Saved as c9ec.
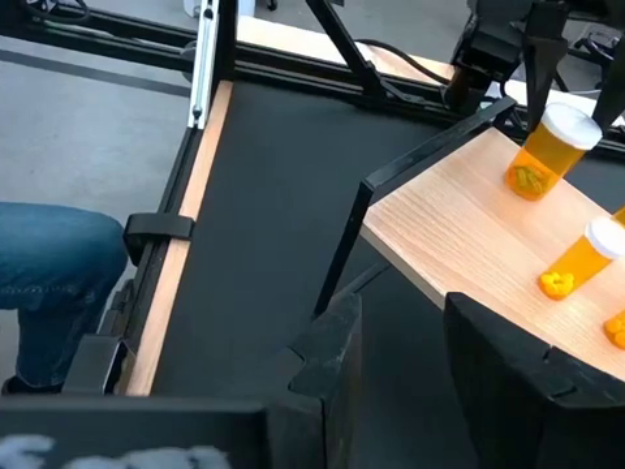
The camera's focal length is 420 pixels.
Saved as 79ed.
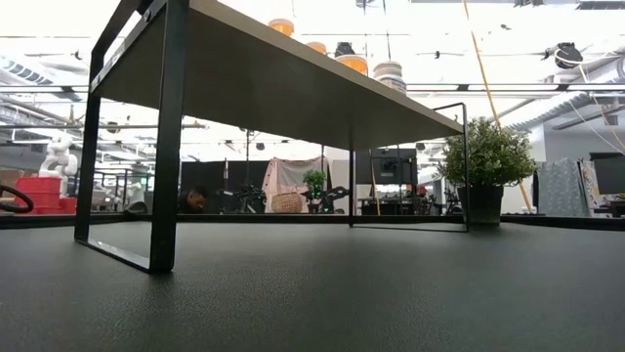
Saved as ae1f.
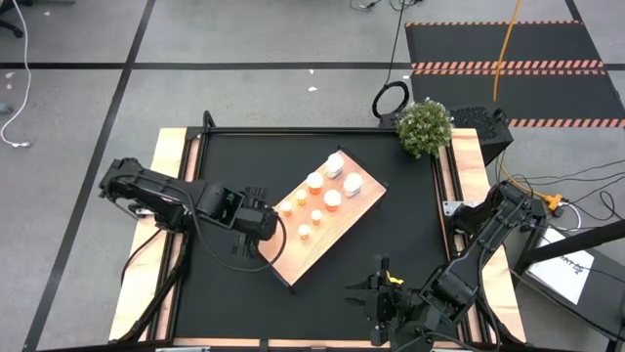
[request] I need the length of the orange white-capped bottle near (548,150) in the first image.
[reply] Roughly 74 mm.
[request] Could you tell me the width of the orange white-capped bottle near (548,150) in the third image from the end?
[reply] 39 mm wide.
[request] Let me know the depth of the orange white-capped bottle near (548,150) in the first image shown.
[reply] That's 308 mm.
